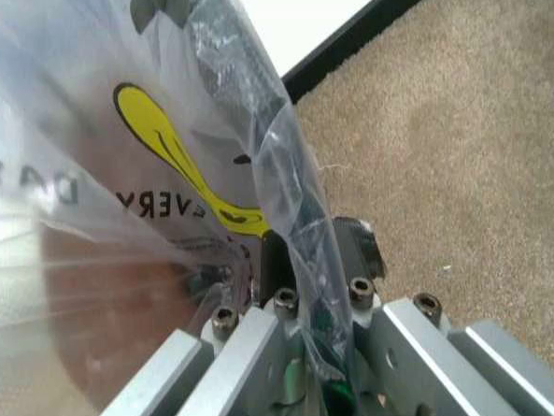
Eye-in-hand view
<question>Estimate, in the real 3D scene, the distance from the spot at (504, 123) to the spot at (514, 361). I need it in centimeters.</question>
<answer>About 39.7 cm.</answer>
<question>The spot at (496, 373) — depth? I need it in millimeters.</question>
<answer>About 67 mm.</answer>
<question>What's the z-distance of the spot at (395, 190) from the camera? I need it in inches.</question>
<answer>About 15.8 in.</answer>
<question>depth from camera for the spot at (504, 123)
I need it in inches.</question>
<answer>About 14.8 in.</answer>
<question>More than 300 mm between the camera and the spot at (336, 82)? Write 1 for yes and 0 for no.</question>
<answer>1</answer>
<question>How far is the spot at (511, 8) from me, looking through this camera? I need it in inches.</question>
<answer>About 16.7 in.</answer>
